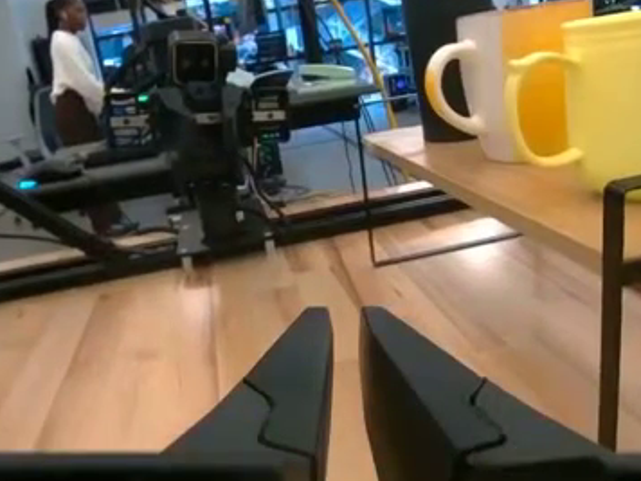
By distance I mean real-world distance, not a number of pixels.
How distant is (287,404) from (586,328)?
1.538 feet

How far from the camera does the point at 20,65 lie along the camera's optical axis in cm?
447.6

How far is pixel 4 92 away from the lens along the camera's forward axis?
4.496 meters

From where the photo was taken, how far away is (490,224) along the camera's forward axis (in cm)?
74.0

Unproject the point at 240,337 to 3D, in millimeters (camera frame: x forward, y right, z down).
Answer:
(545, -76, 92)

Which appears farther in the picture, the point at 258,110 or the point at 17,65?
the point at 17,65

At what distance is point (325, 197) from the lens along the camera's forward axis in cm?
89.7

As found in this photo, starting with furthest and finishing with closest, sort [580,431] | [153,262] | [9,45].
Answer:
1. [9,45]
2. [153,262]
3. [580,431]

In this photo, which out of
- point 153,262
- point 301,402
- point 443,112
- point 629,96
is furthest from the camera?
point 153,262

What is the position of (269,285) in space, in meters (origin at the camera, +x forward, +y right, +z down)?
(0.652, -0.059, 0.051)

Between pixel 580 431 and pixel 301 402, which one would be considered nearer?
pixel 301 402

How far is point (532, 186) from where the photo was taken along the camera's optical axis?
1.166 feet

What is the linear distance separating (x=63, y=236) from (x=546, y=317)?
1.842 ft

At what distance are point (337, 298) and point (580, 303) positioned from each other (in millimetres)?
226

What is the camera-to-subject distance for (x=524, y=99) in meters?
0.340

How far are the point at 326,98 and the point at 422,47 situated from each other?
686 millimetres

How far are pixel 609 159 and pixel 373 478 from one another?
0.224m

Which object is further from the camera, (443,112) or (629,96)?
(443,112)

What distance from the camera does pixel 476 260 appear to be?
2.097ft

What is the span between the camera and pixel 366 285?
61.7 cm

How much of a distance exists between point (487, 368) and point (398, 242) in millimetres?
293

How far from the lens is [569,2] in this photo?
0.377m

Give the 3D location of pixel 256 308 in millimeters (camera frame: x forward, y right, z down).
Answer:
(600, -67, 71)
